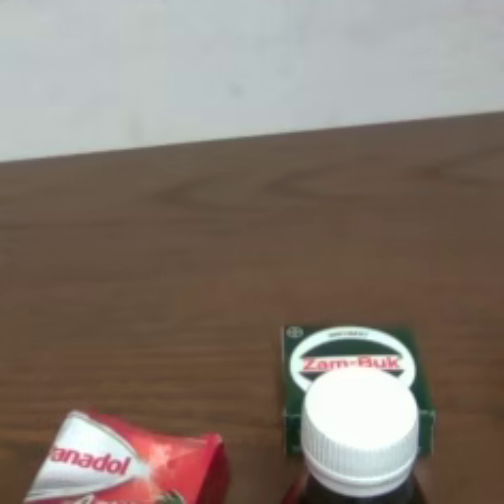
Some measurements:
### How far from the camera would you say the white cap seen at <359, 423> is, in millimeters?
I'd say 178 mm.

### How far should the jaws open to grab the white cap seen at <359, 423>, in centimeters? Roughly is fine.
My estimate is 3 cm.

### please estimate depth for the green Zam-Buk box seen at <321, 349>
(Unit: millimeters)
Its depth is about 328 mm.

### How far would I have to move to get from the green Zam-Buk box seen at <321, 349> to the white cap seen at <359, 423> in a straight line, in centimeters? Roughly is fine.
Approximately 15 cm.

